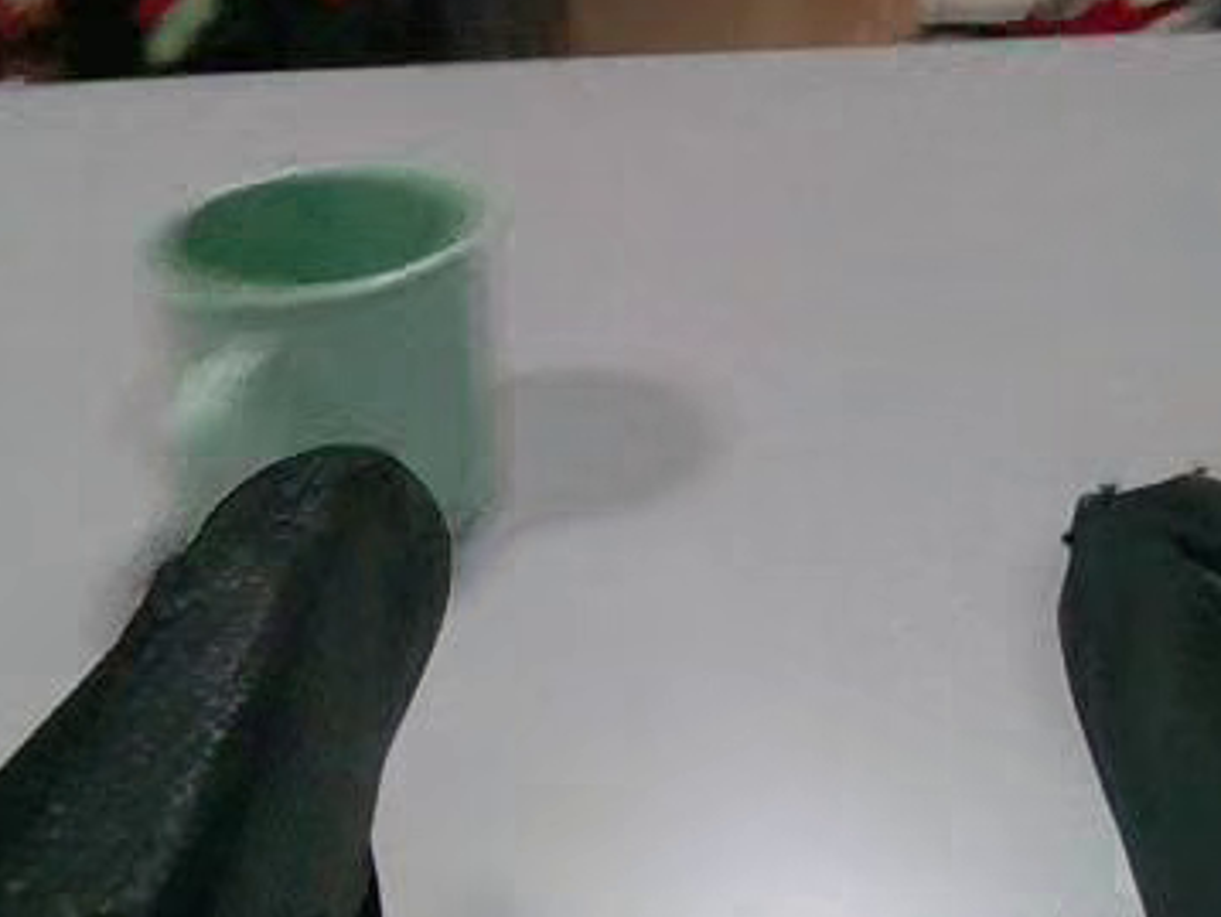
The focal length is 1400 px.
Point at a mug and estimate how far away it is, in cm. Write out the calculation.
Location: (325, 315)
Edge pixels: (174, 361), (480, 345)
Span in the image = sqrt((480 - 174)^2 + (361 - 345)^2) = 306 px
Real span ≈ 7.4 cm
Depth = focal length * real span / span in the image = 1400 * 7.4 / 306 = 33.9 cm
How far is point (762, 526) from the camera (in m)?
0.372
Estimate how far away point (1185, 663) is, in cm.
8.2
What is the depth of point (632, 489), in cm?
38.7
